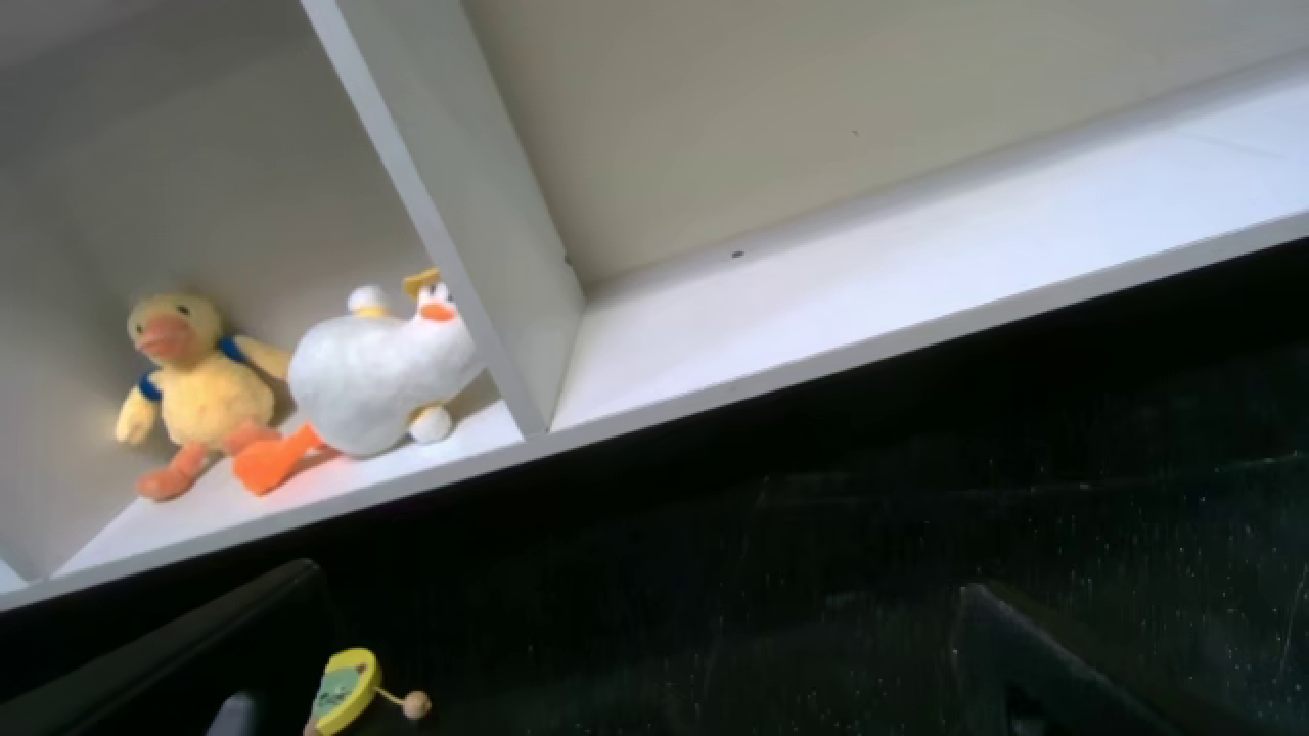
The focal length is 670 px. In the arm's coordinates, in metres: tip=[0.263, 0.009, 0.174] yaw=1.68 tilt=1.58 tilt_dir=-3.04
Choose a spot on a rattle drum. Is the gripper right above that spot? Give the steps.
Rattle drum: at (348, 692)
Spot straight below the gripper: below the image
Offset right in the image ≈ -0.217 m
Offset up in the image ≈ 0.139 m
Image right, in the arm's axes = (cos(yaw), sin(yaw)) = (cos(1.68), sin(1.68)) = (-0.109, 0.994)
Image up, in the arm's axes = (-sin(yaw), cos(yaw)) = (-0.994, -0.109)
Move = offset right × image right + offset up × image up = -0.217 × (-0.109, 0.994) + 0.139 × (-0.994, -0.109) = (-0.115, -0.231) m
New position = tip + move = (0.263, 0.009) + (-0.115, -0.231) = (0.148, -0.222) m
Distance to move = √((-0.115)² + (-0.231)²) = 0.258 m
Lined up (within 0.02 m)? 0.258 ≥ 0.02, so no
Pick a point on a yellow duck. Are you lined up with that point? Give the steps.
Yellow duck: at (189, 389)
Spot straight below the gripper: below the image
Offset right in the image ≈ -0.326 m
Offset up in the image ≈ 0.290 m
Image right, in the arm's axes = (cos(yaw), sin(yaw)) = (cos(1.68), sin(1.68)) = (-0.109, 0.994)
Image up, in the arm's axes = (-sin(yaw), cos(yaw)) = (-0.994, -0.109)
Move = offset right × image right + offset up × image up = -0.326 × (-0.109, 0.994) + 0.290 × (-0.994, -0.109) = (-0.253, -0.356) m
New position = tip + move = (0.263, 0.009) + (-0.253, -0.356) = (0.010, -0.347) m
Distance to move = √((-0.253)² + (-0.356)²) = 0.437 m
Lined up (within 0.02 m)? 0.437 ≥ 0.02, so no
